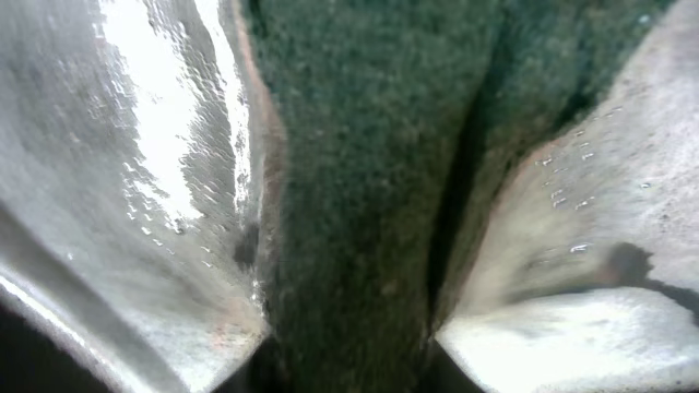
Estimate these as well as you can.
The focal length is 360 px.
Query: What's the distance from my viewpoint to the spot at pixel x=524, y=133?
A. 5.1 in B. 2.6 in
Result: B. 2.6 in
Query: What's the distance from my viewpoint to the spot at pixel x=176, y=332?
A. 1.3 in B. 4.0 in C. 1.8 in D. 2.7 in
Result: B. 4.0 in
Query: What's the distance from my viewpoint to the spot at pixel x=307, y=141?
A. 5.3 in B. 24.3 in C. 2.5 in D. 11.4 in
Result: C. 2.5 in
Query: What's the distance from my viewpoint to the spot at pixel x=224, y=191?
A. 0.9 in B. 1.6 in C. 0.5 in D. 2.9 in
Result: D. 2.9 in
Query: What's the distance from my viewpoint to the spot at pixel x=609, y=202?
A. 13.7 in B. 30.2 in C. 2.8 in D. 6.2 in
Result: C. 2.8 in
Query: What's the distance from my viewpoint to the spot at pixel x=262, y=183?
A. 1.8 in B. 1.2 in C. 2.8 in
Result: C. 2.8 in
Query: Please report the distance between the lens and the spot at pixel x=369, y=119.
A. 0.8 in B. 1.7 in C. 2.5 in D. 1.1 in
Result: C. 2.5 in
